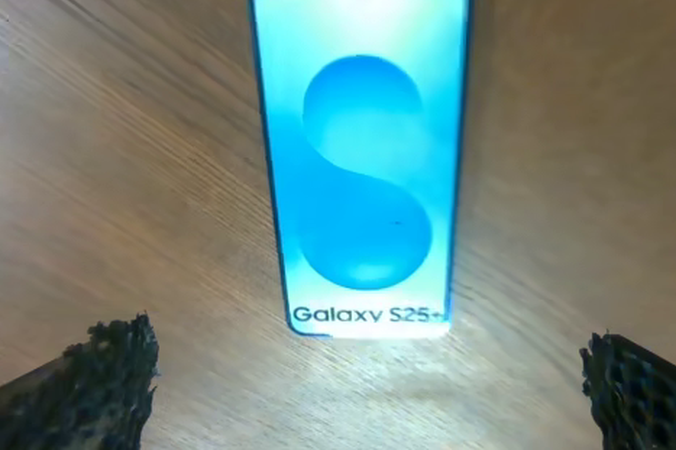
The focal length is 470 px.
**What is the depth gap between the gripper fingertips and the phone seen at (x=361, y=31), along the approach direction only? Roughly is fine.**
The phone seen at (x=361, y=31) is 10 centimeters ahead.

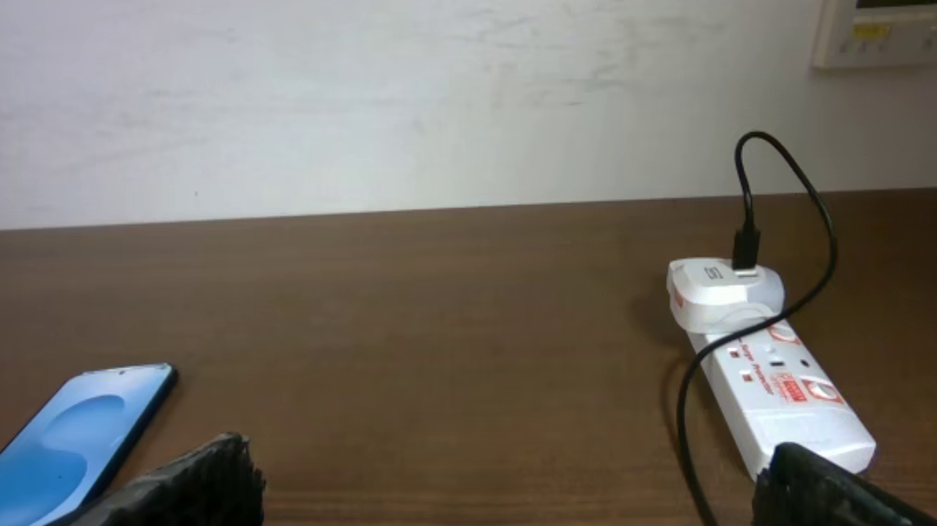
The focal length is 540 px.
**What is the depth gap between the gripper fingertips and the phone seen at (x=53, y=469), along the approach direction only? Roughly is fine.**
The phone seen at (x=53, y=469) is 16 centimeters ahead.

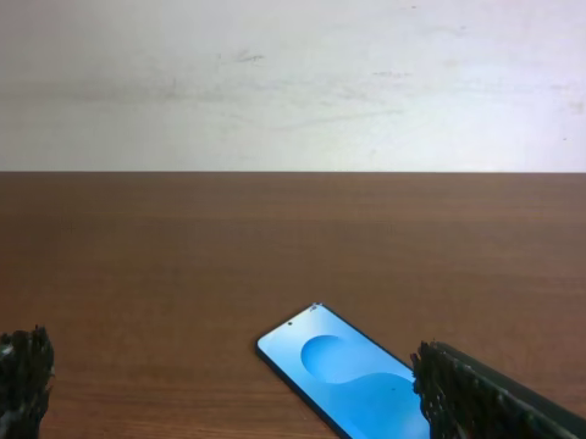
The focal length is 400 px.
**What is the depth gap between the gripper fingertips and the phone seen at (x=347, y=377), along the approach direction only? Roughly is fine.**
The phone seen at (x=347, y=377) is 14 centimeters ahead.

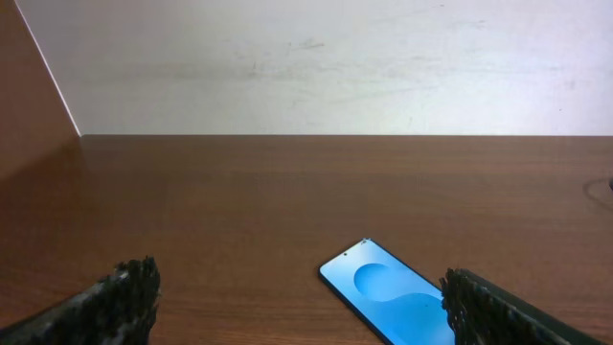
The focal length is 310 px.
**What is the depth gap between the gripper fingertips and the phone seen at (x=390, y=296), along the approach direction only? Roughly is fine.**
The phone seen at (x=390, y=296) is 14 centimeters ahead.

